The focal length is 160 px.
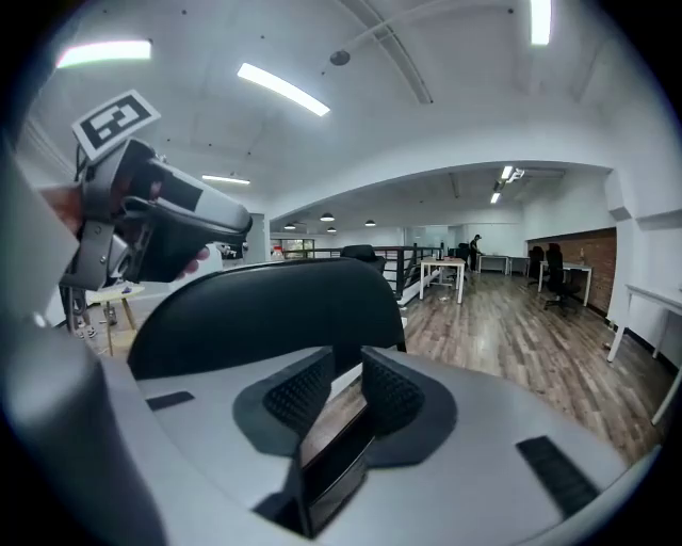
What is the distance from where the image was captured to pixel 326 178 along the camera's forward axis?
3471 millimetres

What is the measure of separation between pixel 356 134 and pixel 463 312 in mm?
3851

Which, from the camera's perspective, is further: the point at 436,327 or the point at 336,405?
the point at 436,327

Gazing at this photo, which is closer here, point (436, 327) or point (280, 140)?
point (436, 327)

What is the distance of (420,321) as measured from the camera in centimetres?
199.6

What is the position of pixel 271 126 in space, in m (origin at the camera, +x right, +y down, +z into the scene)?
(-1.545, -3.066, 2.645)

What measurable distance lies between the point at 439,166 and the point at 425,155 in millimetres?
315

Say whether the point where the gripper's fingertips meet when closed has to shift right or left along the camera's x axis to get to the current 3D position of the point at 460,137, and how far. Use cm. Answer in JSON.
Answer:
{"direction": "right", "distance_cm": 173.5}

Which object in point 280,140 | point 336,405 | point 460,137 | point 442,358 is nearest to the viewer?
point 336,405

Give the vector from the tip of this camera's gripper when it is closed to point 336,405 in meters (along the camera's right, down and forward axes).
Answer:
(-0.035, 0.833, 0.746)

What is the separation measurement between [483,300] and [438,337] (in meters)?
1.891

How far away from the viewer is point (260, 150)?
11.388ft

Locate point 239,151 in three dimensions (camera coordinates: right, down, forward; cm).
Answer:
(-275.8, -309.9, 330.7)

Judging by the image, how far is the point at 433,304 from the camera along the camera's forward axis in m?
2.566

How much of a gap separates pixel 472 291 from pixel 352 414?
12.208 feet

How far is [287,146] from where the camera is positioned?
3.432m

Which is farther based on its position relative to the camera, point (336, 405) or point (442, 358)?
point (442, 358)

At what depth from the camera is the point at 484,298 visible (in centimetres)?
259.5

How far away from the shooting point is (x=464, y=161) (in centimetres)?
170.1

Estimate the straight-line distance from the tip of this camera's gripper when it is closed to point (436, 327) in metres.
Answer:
2.142

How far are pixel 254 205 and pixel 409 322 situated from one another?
5560mm

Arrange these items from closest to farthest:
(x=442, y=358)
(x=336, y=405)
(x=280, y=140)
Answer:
(x=336, y=405) → (x=442, y=358) → (x=280, y=140)

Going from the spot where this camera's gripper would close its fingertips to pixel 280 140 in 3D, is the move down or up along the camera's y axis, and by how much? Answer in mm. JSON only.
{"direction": "up", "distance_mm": 3145}

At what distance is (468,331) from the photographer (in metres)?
1.573

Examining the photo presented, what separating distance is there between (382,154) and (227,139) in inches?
141.77

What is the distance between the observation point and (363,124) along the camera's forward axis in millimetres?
2623

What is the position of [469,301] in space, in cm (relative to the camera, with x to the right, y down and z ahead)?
(237.5, 62.2, 254.0)
